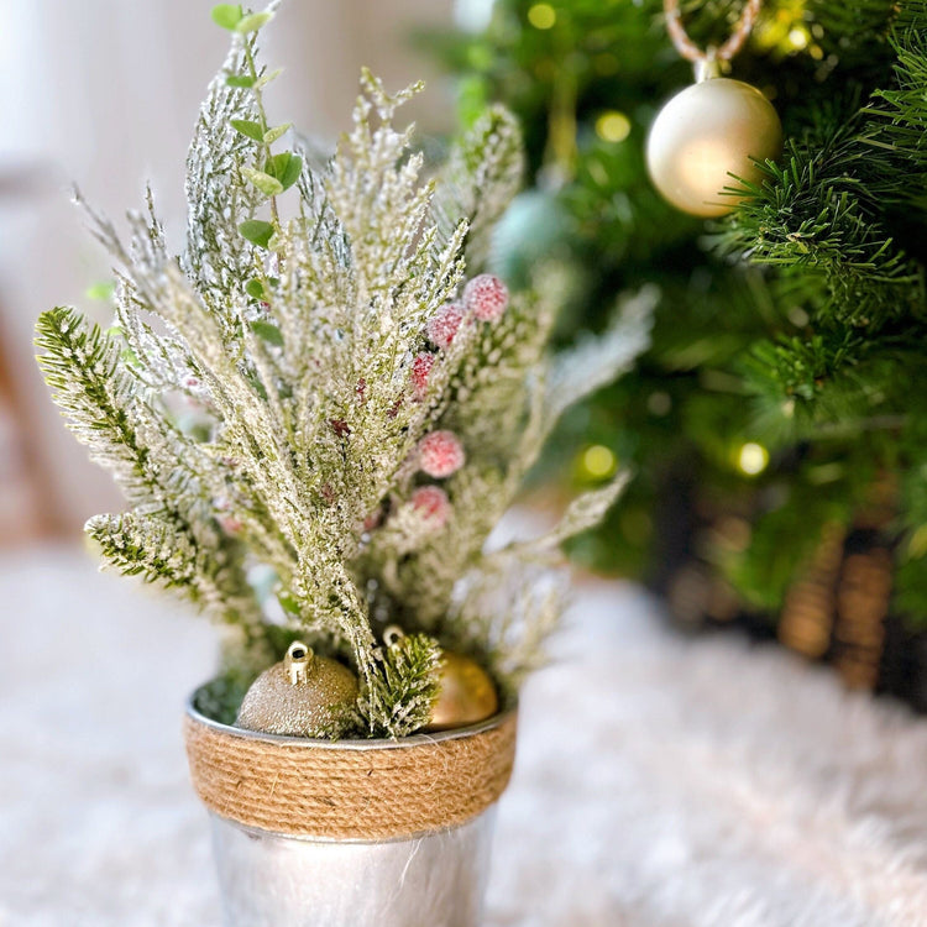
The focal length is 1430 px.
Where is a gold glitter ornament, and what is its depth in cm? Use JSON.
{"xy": [299, 696], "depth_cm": 52.2}
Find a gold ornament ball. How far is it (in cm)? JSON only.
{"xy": [711, 143], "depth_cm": 54.9}
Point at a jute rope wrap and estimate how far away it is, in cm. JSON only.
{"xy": [350, 780], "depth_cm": 51.2}
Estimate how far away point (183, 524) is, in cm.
54.7
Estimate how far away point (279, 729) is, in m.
0.518
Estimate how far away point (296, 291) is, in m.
0.499
